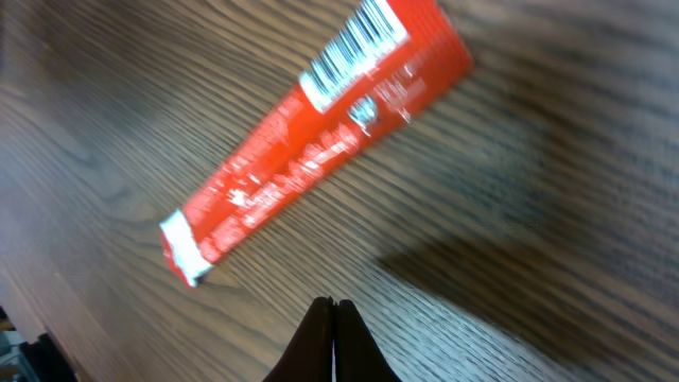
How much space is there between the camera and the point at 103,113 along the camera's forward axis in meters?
0.190

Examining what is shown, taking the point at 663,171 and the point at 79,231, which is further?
the point at 79,231

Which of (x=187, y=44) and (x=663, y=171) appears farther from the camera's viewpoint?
(x=187, y=44)

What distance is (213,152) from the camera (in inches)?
5.73

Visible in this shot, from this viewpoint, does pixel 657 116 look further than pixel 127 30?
No

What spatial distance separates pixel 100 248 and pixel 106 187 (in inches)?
1.82

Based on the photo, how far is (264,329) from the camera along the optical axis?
14.7cm

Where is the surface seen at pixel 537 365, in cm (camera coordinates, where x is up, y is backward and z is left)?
(-4.7, -9.1, -5.4)

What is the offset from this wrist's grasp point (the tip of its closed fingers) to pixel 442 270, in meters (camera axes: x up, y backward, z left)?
(0.011, -0.006, -0.031)

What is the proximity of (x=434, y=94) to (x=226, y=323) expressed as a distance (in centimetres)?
13.7

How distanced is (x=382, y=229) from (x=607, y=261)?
0.057m

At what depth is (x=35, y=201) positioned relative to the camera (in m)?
0.268

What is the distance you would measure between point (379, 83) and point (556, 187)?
5.1 centimetres

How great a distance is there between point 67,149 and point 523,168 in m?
0.261

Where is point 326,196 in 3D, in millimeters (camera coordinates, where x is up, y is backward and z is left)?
(-2, -119, 4)

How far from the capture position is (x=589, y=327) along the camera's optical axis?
0.084 meters

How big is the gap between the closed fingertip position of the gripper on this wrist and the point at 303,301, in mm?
40

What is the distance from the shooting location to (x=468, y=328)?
10.0 cm

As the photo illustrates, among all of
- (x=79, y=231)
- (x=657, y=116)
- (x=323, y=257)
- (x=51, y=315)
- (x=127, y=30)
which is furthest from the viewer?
(x=51, y=315)

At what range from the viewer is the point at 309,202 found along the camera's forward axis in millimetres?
123

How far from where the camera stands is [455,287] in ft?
0.327

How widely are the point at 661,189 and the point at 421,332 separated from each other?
71 mm

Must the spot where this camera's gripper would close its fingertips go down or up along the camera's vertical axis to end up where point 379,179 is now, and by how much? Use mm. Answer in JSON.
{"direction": "up", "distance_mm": 38}

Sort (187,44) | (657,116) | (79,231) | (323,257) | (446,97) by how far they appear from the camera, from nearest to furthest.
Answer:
(657,116) → (446,97) → (323,257) → (187,44) → (79,231)

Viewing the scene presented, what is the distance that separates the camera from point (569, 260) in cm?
8.4

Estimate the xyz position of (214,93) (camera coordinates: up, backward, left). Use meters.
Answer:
(0.039, -0.140, 0.050)

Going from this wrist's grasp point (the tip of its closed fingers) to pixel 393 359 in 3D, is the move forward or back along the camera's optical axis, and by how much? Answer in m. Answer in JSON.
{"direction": "forward", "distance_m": 0.020}
